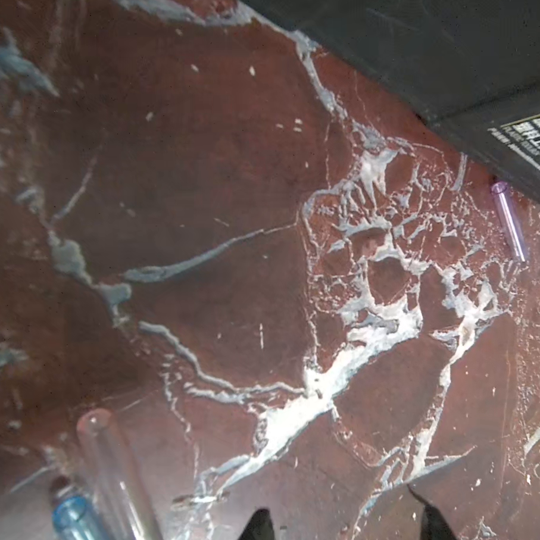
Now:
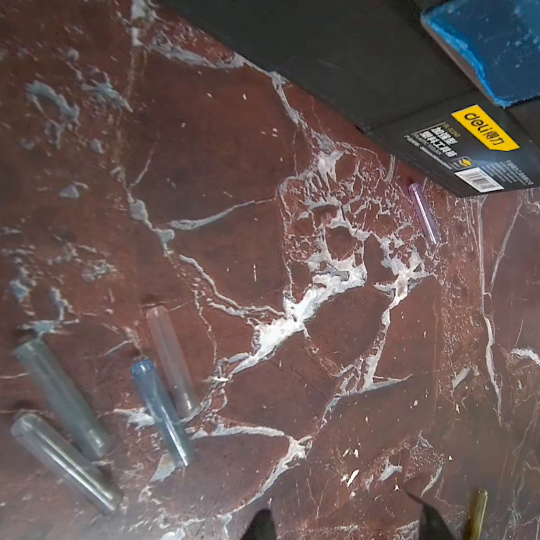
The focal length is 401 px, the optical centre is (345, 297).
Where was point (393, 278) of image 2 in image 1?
[457, 322]
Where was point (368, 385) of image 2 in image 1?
[418, 470]
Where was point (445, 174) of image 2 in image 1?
[537, 181]
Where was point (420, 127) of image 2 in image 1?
[516, 115]
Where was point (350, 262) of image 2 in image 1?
[401, 306]
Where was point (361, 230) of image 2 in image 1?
[417, 261]
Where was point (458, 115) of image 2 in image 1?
out of view
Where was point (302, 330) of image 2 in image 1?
[330, 409]
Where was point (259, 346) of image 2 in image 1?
[265, 442]
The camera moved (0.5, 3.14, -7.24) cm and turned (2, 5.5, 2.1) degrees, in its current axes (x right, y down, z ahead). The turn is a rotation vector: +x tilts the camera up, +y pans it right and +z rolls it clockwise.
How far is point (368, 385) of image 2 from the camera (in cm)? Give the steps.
In image 1: (418, 470)
Lens distortion: small, but non-square pixels can throw off triangulation
Estimated depth ≈ 27.4 cm
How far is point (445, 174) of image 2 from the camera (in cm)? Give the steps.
In image 1: (537, 181)
Lens distortion: small, but non-square pixels can throw off triangulation
Estimated depth ≈ 29.5 cm
